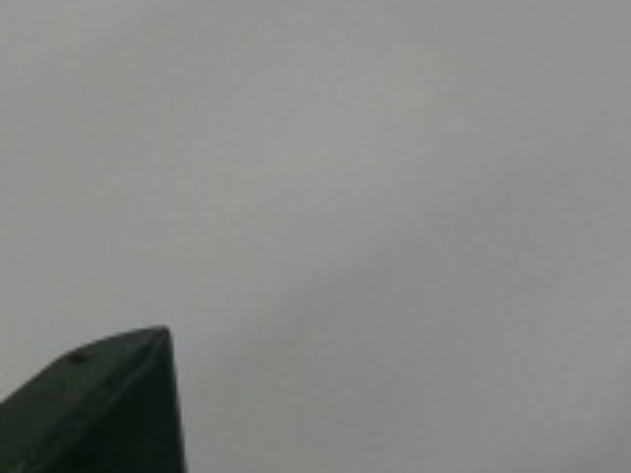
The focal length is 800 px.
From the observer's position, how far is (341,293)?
193mm

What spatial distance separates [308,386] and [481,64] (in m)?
0.10

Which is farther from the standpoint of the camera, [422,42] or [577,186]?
[422,42]

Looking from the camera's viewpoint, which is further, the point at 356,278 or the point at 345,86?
the point at 345,86

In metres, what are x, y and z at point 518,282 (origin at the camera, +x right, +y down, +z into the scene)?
(0.047, 0.010, 0.179)

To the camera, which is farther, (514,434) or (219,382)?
(219,382)

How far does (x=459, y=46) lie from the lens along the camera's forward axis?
9.18 inches

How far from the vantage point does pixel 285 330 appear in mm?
191

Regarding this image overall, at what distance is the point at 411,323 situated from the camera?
0.18 meters

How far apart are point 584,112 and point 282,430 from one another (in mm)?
111

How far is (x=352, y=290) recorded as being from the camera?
7.57 inches

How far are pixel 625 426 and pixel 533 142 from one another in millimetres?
82

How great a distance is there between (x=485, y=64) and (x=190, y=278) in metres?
0.10

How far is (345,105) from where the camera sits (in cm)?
23.2

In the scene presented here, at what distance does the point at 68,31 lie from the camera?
0.29 meters

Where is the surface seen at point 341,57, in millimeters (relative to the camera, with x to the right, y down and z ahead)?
(9, -53, 245)

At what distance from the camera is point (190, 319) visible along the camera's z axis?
7.95 inches

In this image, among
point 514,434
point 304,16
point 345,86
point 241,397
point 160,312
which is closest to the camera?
point 514,434

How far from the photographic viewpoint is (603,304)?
0.17 meters

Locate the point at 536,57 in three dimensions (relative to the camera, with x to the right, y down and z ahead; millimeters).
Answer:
(62, -50, 221)

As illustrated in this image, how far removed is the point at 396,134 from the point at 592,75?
0.180 ft

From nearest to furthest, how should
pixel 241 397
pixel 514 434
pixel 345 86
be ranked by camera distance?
pixel 514 434 < pixel 241 397 < pixel 345 86

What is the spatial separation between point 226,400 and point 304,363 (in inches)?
0.76
